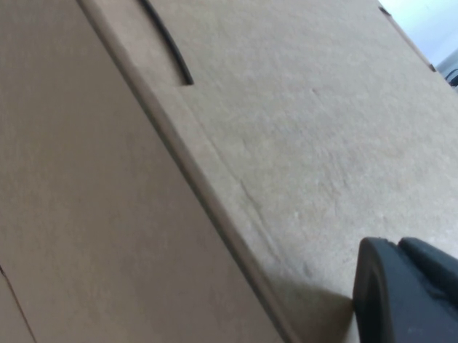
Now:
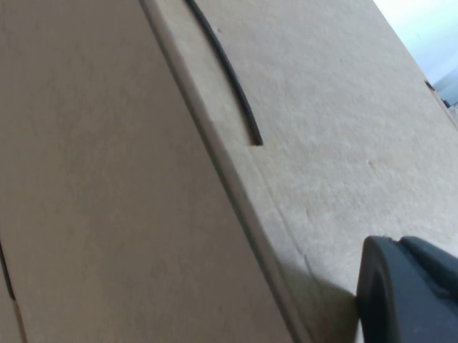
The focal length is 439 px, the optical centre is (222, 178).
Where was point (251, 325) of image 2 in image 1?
[226, 318]
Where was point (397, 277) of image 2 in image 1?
on the gripper
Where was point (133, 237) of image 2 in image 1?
[121, 244]
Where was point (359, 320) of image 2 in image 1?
on the gripper
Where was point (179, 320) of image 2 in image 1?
[166, 318]
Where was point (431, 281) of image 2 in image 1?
on the gripper
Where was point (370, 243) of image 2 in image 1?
on the gripper
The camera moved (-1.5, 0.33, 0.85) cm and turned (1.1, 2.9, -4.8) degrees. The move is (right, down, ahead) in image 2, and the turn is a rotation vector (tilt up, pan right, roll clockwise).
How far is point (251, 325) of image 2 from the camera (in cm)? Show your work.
Same point in image 1: (226, 318)
Lens distortion: small
With the camera's turn undone = (226, 318) rotated by (-1.1, -2.9, 4.8) degrees = (192, 326)
Shift in x = 192 − 251 = -59 px
Pixels from centre = 192 − 222 = -30 px
Depth = (focal length × move right − pixels from centre × move ahead) ÷ shift = (439 × (-1.5) − (-30) × 0.85) ÷ (-59) = (-658.5 − (-25.5)) ÷ (-59) = -633 ÷ (-59) = 10.7 cm
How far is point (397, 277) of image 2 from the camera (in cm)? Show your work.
Same point in image 1: it moves with the camera, so can't triangulate
Estimated depth ≈ 9.2 cm
